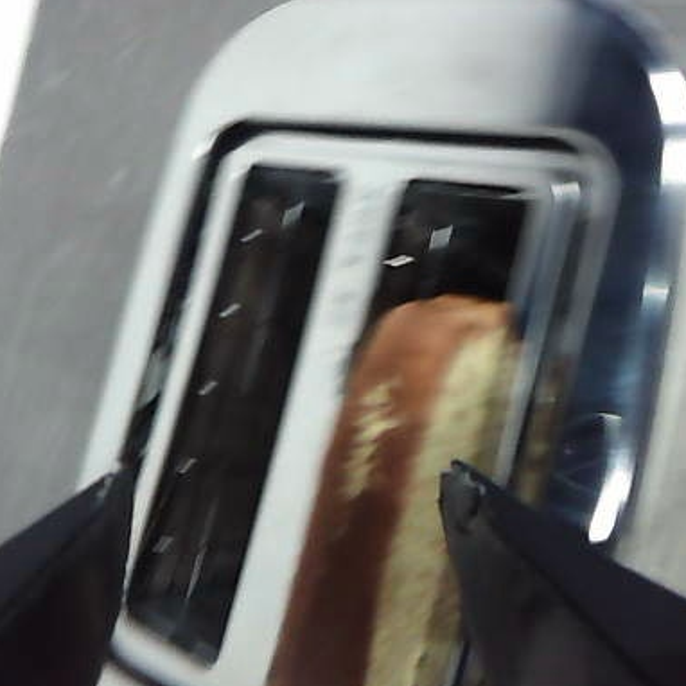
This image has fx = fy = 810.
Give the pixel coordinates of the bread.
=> <412, 507>
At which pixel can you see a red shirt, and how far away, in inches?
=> not in the image
